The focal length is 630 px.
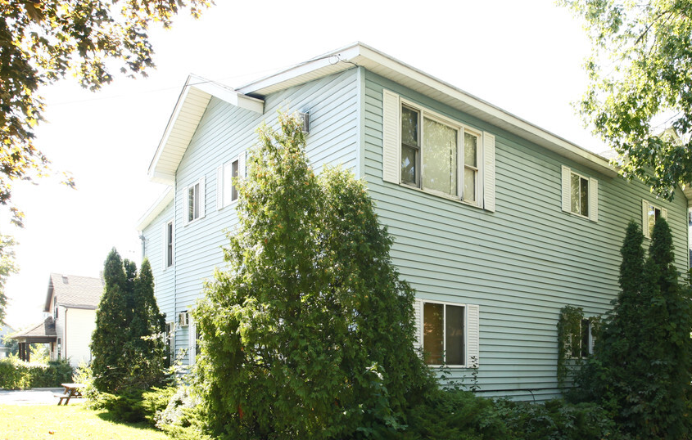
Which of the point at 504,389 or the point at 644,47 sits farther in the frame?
the point at 644,47

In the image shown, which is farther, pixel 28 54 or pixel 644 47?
pixel 644 47

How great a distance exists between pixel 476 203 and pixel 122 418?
8.96 metres

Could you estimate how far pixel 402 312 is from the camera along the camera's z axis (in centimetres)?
831

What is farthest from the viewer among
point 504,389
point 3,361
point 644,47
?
point 3,361

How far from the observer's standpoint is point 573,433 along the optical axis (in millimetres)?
10554

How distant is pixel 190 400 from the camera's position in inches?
345

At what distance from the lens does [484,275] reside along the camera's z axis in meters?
12.4

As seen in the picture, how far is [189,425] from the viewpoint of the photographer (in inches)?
338

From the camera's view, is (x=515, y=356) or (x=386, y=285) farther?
(x=515, y=356)

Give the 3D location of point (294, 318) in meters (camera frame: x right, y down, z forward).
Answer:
(-0.63, 1.23, 7.93)

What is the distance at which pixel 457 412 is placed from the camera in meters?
8.12

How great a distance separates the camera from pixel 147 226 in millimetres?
23613

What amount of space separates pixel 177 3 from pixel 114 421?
9.94 m

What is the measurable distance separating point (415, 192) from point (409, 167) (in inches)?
20.6

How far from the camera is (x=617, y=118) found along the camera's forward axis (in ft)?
47.8

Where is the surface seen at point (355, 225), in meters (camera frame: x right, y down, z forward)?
(0.13, 0.07, 8.28)

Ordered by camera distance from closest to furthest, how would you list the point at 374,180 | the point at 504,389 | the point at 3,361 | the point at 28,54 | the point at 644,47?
1. the point at 28,54
2. the point at 374,180
3. the point at 504,389
4. the point at 644,47
5. the point at 3,361

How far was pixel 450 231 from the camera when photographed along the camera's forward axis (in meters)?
11.8

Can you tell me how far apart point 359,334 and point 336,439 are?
1.31 m

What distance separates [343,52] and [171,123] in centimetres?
742

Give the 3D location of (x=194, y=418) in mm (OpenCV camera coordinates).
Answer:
(-1932, 2556, 8294)

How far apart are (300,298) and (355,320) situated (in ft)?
2.48
